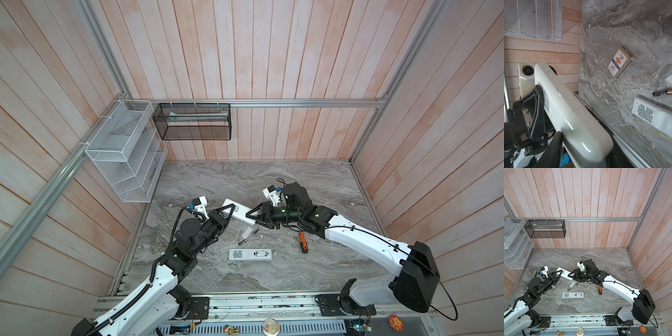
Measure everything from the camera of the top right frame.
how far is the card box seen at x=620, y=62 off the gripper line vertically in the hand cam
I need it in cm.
0.7 cm up.
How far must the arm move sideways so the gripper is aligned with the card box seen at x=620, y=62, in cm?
12.6 cm to the right.
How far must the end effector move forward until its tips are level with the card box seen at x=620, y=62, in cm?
23.2 cm.
